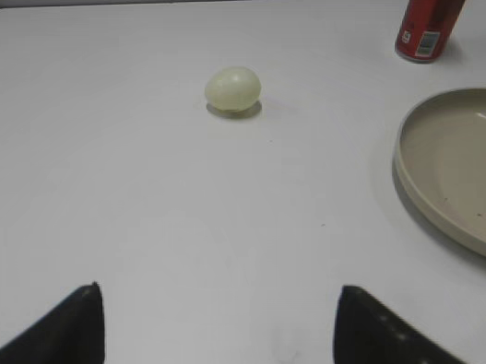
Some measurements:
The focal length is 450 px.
How far must the jaws travel forward to reach the level of the plate at (x=448, y=159) in centimetres?
30.4
From the wrist camera, does the plate at (x=448, y=159) show up left or right of the gripper?
right
